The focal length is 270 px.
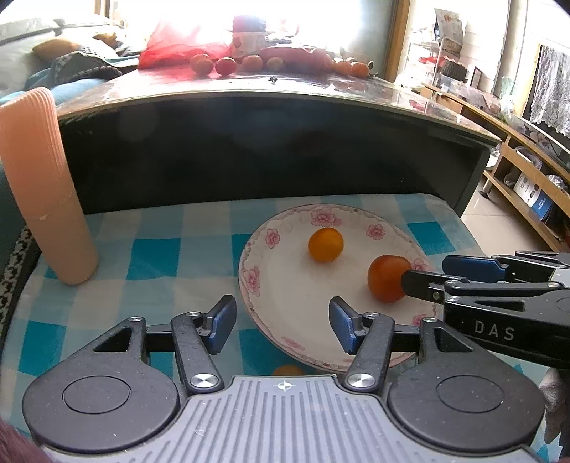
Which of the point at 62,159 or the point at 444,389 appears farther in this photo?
the point at 62,159

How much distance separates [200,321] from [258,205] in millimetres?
231

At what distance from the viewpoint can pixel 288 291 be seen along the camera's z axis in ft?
0.770

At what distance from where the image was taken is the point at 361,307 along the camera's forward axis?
22.9 cm

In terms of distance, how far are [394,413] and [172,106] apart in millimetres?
275

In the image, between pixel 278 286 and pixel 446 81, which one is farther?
pixel 446 81

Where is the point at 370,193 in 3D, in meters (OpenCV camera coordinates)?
(0.120, -0.065, 0.354)

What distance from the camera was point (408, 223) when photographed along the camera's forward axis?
1.080 ft

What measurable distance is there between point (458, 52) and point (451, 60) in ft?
0.695

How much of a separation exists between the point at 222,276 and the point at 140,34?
1769 mm

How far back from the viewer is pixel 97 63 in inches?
15.93

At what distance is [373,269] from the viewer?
0.224 metres

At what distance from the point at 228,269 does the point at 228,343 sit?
0.078m

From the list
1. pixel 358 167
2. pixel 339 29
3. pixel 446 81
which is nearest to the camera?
pixel 358 167

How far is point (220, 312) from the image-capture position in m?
0.116

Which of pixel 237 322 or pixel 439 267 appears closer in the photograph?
pixel 237 322

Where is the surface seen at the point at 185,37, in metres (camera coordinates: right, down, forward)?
(-0.243, -0.495, 0.476)

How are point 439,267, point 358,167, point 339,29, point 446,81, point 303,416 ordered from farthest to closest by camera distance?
point 339,29 → point 446,81 → point 358,167 → point 439,267 → point 303,416

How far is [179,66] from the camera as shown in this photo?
1.547ft

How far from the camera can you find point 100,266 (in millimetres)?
234

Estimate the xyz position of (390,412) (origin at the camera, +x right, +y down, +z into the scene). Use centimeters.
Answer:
(2.4, 3.9, 4.8)

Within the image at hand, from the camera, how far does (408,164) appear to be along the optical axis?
12.81 inches

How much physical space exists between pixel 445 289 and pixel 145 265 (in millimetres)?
261
